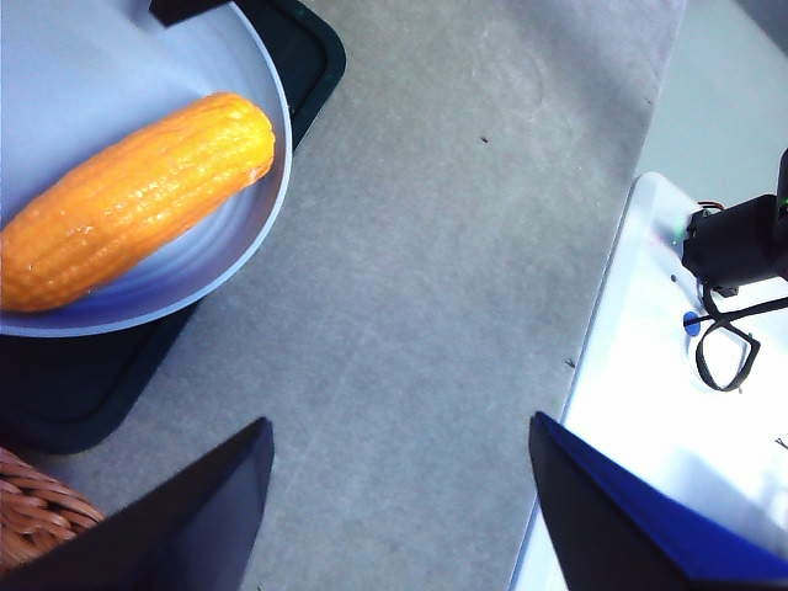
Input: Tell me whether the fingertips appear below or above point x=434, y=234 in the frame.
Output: below
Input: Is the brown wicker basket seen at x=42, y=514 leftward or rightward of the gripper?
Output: left
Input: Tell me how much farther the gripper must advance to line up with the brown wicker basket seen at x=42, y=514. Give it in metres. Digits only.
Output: 0.042
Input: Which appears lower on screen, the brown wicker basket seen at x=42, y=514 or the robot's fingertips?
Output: the brown wicker basket seen at x=42, y=514
